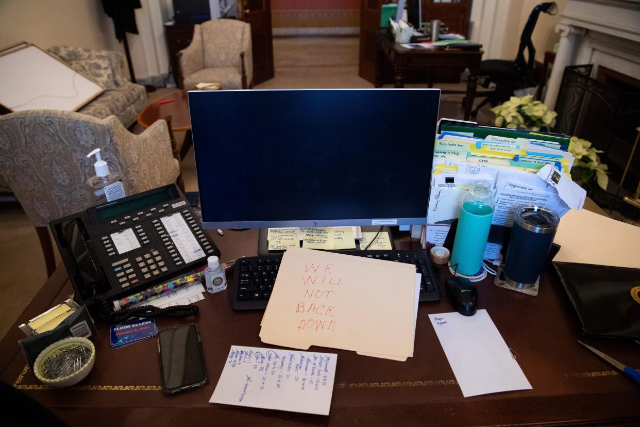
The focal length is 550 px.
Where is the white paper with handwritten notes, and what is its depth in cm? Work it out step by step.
Location: (276, 380)
Endpoints: (220, 378), (333, 381)
Apparent size = sqrt((333 - 220)^2 + (381 - 378)^2) = 113 px
True size ≈ 20.1 cm
Distance = focal length * true size / apparent size = 550 * 20.1 / 113 = 97.8 cm
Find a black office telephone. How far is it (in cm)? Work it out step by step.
Location: (131, 244)
Endpoints: (62, 259), (200, 227)
Apparent size = sqrt((200 - 62)^2 + (259 - 227)^2) = 142 px
True size ≈ 30.5 cm
Distance = focal length * true size / apparent size = 550 * 30.5 / 142 = 118.1 cm
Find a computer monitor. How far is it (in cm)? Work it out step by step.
Location: (313, 155)
Endpoints: (196, 158), (432, 155)
Apparent size = sqrt((432 - 196)^2 + (158 - 155)^2) = 236 px
True size ≈ 50.5 cm
Distance = focal length * true size / apparent size = 550 * 50.5 / 236 = 117.7 cm
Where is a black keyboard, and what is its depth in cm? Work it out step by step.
Location: (267, 267)
Endpoints: (233, 281), (431, 267)
Apparent size = sqrt((431 - 233)^2 + (281 - 267)^2) = 198 px
True size ≈ 42.3 cm
Distance = focal length * true size / apparent size = 550 * 42.3 / 198 = 117.5 cm
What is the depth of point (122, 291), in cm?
110.4
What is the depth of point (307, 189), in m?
1.202
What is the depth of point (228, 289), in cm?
118.0
